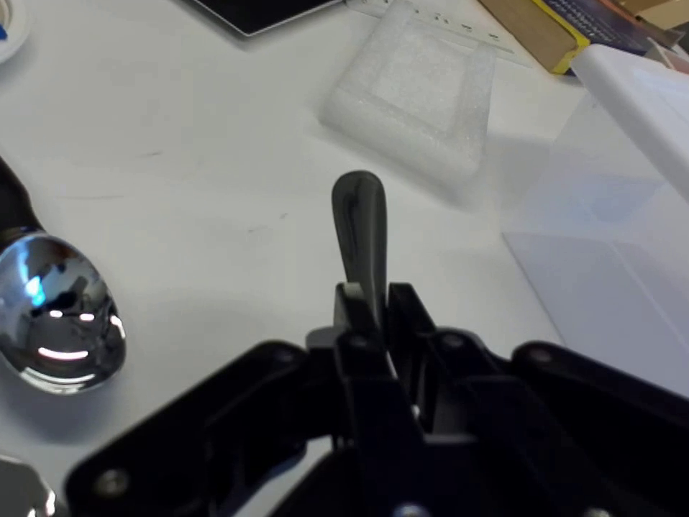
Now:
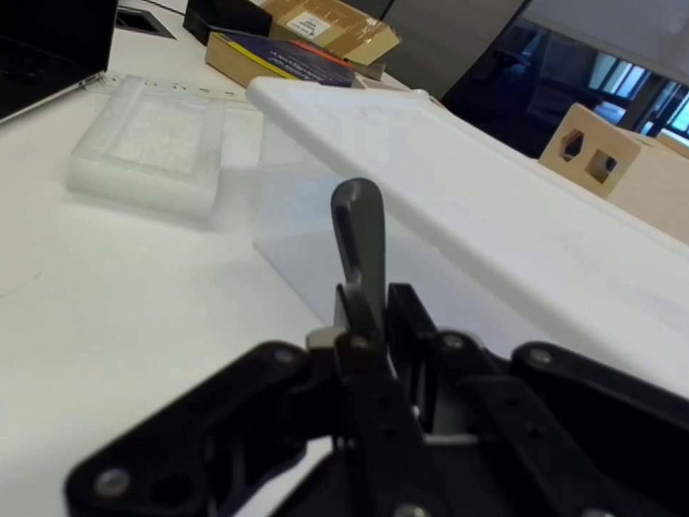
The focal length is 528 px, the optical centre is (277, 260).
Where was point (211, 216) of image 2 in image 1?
[461, 188]
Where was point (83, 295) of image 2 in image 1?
[324, 251]
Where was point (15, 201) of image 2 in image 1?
[270, 124]
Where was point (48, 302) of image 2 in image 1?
[291, 250]
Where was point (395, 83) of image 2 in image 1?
out of view
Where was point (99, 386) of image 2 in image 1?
hidden
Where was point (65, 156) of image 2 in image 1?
[321, 81]
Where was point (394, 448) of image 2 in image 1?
on the gripper
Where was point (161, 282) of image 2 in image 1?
[401, 256]
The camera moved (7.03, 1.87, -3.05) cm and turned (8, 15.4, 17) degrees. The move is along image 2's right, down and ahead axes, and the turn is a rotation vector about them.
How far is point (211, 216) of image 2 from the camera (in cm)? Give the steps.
Same point in image 1: (461, 188)
Lens distortion: small
Corrected for the turn = (461, 188) rotated by (-8, -15.4, -17) degrees = (296, 236)
Disparity in x = 296 - 211 = 85 px
Pixels from centre = 296 - 277 = 19 px
Depth = (focal length × move right - pixels from centre × move ahead) / disparity = (528 × 7.03 - 19 × (-3.05)) / 85 = (3711.84 - (-57.95)) / 85 = 3769.79 / 85 = 44.4 cm
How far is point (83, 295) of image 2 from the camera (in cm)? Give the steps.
Same point in image 1: (324, 251)
Lens distortion: small
Corrected for the turn = (324, 251) rotated by (-8, -15.4, -17) degrees = (189, 332)
Disparity in x = 189 - 83 = 106 px
Pixels from centre = 189 - 277 = -88 px
Depth = (focal length × move right - pixels from centre × move ahead) / disparity = (528 × 7.03 - (-88) × (-3.05)) / 106 = (3711.84 - 268.4) / 106 = 3443.44 / 106 = 32.5 cm
